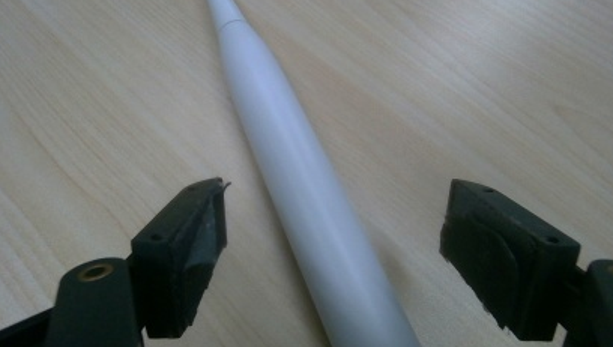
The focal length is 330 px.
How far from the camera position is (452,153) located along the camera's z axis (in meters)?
0.152

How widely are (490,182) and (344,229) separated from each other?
79 millimetres

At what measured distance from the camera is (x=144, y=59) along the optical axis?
0.520 ft

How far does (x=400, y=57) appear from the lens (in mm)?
172

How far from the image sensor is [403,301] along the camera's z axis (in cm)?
12.6

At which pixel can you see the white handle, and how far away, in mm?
(302, 184), 119 mm

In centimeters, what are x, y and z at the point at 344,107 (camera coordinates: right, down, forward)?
(1.8, -3.2, 15.7)

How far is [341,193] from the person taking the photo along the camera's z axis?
0.123 m

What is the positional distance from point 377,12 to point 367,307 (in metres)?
0.156

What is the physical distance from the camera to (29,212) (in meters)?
0.127

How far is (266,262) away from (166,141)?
0.226 ft

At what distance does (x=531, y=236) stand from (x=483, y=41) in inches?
6.00

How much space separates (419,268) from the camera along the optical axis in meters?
0.131

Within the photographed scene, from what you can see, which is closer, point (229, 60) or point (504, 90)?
point (229, 60)

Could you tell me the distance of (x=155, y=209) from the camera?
0.131m

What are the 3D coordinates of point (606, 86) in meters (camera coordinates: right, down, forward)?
(0.160, -0.047, 0.175)

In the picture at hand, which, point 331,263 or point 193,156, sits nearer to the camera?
point 331,263

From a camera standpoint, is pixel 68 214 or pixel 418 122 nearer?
pixel 68 214
